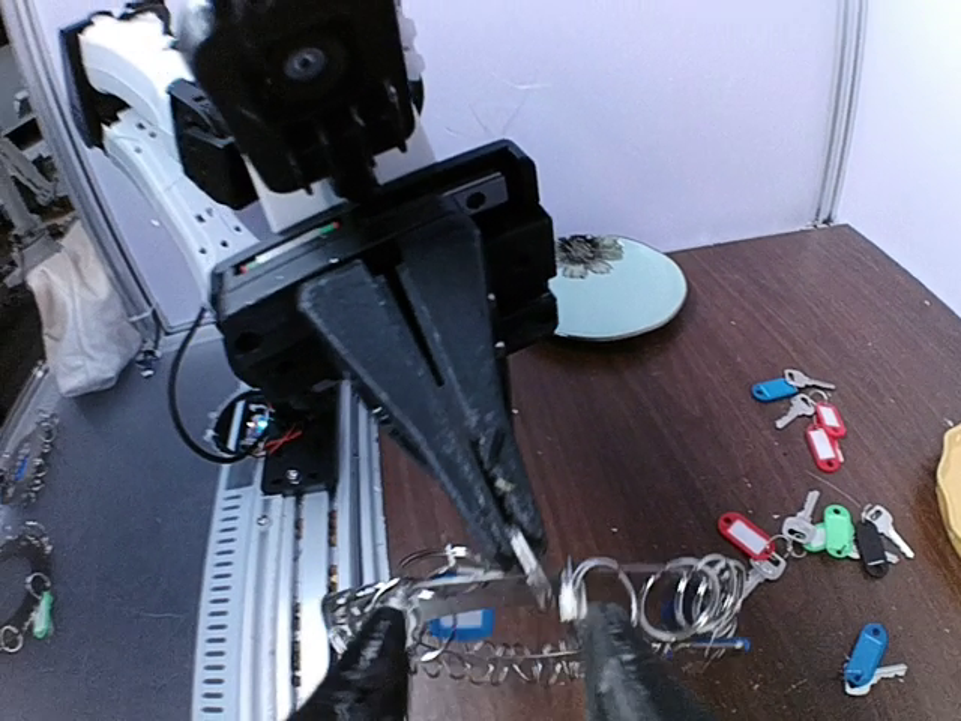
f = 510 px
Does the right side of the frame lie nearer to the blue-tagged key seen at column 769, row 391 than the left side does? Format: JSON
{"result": "yes"}

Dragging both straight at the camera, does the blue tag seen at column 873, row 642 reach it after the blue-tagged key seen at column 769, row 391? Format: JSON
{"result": "no"}

